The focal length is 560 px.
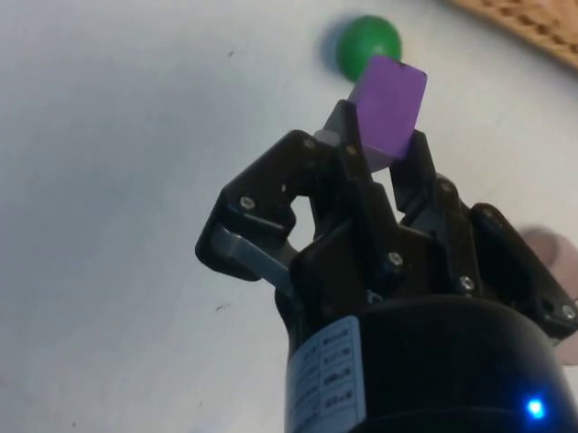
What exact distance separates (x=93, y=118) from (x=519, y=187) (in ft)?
1.09

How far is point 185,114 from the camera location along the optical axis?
408 millimetres

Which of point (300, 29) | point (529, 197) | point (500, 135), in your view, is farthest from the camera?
point (529, 197)

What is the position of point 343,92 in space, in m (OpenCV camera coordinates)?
(0.040, -0.089, 0.404)

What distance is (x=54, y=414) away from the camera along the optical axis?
0.56 meters

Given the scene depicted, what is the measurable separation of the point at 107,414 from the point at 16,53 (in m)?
0.36

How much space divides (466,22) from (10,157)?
34.2cm

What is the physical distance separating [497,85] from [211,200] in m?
0.23

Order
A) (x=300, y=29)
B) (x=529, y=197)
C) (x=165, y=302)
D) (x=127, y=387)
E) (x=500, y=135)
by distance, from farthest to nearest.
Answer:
(x=127, y=387)
(x=165, y=302)
(x=529, y=197)
(x=500, y=135)
(x=300, y=29)

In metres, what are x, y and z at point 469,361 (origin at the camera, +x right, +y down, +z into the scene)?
(0.035, 0.028, 0.107)

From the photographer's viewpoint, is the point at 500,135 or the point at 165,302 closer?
the point at 500,135

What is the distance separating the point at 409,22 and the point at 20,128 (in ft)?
0.94

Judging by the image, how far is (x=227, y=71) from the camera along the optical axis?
1.291 ft

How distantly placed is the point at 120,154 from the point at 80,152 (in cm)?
2.9

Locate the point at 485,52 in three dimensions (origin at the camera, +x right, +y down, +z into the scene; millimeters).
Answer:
(137, -114, 392)

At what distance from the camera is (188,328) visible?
1.674ft

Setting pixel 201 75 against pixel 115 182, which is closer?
pixel 201 75

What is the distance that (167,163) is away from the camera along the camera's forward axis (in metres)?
0.43

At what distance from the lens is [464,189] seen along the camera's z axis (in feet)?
1.47

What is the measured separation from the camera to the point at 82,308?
495 mm

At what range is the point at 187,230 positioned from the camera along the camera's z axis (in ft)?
1.50

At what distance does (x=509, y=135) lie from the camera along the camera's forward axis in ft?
1.39

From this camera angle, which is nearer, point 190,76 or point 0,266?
point 190,76
